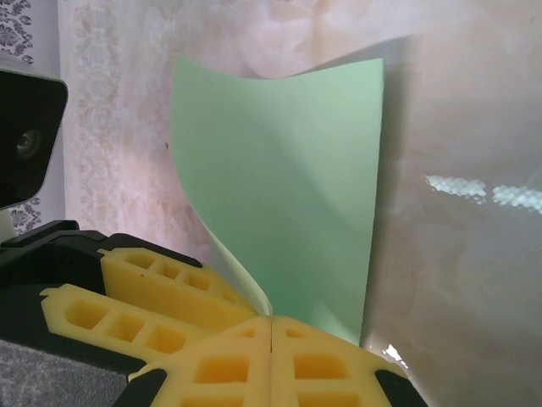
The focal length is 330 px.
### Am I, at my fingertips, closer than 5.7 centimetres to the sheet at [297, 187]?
yes

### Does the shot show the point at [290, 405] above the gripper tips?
no

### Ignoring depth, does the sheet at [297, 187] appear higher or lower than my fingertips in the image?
higher

